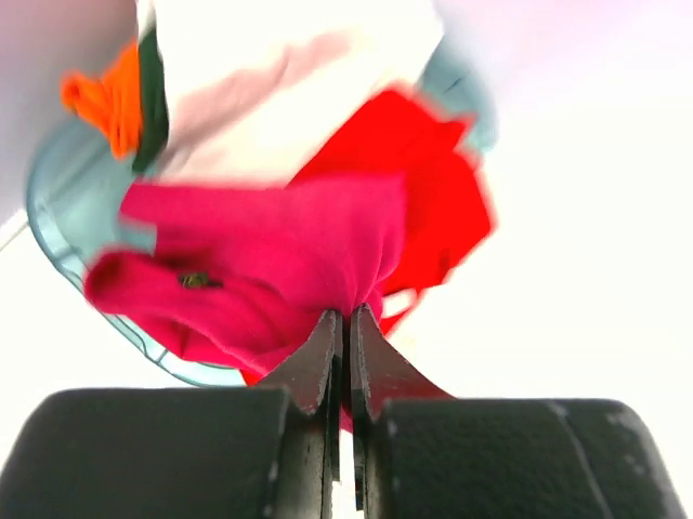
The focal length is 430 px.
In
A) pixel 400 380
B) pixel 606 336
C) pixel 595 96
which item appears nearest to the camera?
pixel 400 380

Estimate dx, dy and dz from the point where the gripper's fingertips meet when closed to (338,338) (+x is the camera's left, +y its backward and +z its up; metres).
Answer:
(0.002, 0.039, -0.002)

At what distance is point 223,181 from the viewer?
1.282ft

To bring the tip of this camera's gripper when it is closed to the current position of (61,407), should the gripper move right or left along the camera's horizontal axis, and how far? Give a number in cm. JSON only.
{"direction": "left", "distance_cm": 2.2}

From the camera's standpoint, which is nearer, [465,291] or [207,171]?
[207,171]

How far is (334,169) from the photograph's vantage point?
15.76 inches

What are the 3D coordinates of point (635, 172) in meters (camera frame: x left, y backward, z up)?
(-0.276, -0.411, 0.087)

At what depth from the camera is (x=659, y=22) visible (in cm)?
30.0

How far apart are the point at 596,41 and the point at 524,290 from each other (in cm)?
25.3

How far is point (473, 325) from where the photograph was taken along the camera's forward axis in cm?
45.6

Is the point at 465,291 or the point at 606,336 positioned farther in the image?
the point at 606,336

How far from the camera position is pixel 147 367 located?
37.4 cm

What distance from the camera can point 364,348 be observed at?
3.99 inches

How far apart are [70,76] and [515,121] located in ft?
1.363

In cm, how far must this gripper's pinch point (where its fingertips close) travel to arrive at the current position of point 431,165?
26.9

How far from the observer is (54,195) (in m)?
0.324

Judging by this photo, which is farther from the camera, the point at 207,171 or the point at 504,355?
the point at 504,355

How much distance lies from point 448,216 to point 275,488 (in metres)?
0.351

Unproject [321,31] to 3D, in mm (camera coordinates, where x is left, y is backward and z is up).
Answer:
(27, -353, 192)

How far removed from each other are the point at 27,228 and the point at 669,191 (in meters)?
0.593

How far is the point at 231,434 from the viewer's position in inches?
1.25

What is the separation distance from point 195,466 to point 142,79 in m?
0.361

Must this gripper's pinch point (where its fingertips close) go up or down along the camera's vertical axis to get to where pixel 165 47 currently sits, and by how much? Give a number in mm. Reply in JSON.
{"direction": "up", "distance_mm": 173}

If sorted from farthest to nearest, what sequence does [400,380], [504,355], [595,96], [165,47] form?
[504,355] > [595,96] > [165,47] > [400,380]

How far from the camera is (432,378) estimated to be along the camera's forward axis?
435mm

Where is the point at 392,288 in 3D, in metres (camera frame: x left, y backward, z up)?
(-0.032, -0.345, -0.022)

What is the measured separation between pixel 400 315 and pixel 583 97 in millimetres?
257
